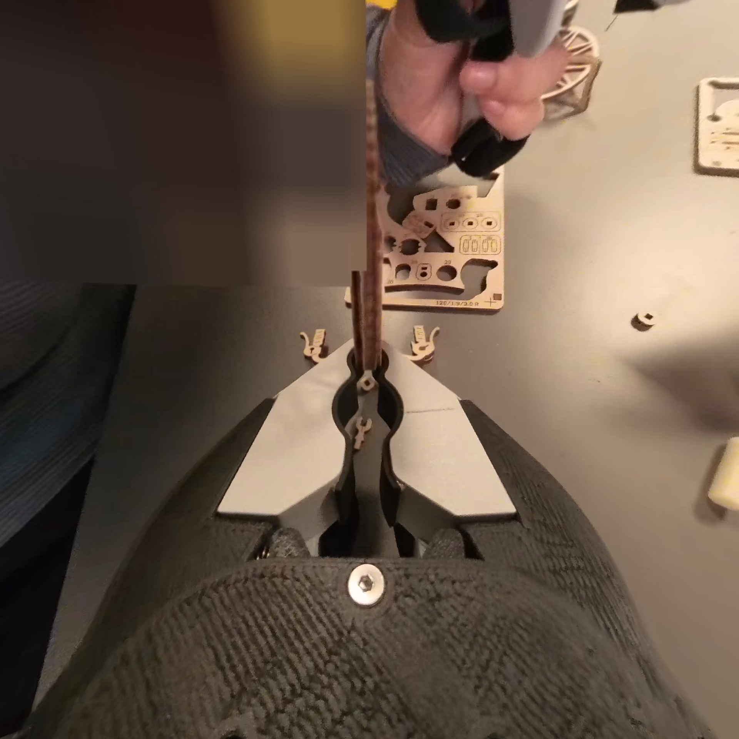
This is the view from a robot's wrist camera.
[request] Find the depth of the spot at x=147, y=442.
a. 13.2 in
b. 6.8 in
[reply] b
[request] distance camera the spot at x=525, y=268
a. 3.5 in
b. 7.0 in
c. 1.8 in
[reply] b
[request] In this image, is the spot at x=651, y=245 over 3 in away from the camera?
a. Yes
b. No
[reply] a
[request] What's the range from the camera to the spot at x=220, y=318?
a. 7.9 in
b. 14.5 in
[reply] a
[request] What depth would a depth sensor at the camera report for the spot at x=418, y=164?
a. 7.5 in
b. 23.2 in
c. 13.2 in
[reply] a
